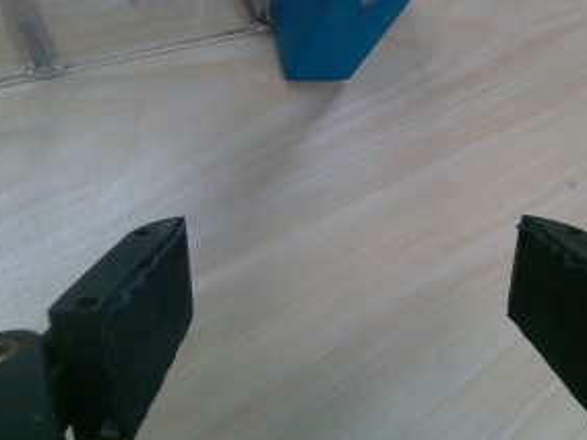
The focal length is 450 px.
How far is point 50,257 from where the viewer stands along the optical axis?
0.14 metres

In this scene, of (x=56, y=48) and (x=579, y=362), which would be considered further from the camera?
(x=56, y=48)

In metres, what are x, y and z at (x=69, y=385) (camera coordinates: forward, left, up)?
(0.065, 0.032, -0.024)

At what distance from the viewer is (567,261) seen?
3.08 inches

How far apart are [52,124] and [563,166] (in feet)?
0.72

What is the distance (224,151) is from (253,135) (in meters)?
0.01

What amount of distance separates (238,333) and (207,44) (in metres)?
0.11

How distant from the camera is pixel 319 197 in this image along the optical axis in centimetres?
17.2

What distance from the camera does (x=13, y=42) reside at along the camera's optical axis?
0.15 m

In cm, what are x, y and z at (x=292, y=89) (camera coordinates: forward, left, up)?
(17.9, 0.0, 5.2)

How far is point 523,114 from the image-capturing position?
0.701 ft

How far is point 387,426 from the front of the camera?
0.16 meters

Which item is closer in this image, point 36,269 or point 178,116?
point 36,269

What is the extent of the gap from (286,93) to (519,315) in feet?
0.40

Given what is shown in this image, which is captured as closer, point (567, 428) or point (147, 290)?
point (147, 290)

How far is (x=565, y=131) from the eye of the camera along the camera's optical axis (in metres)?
0.22

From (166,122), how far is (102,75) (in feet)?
0.09

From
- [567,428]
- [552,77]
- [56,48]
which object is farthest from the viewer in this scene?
[552,77]

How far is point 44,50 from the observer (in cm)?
15.4

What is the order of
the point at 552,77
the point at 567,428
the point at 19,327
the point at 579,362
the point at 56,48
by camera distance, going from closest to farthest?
the point at 579,362 → the point at 19,327 → the point at 56,48 → the point at 567,428 → the point at 552,77

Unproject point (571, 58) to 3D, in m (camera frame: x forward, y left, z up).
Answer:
(0.234, -0.150, 0.087)

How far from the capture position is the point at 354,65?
0.17 m

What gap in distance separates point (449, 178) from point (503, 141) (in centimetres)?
3.9
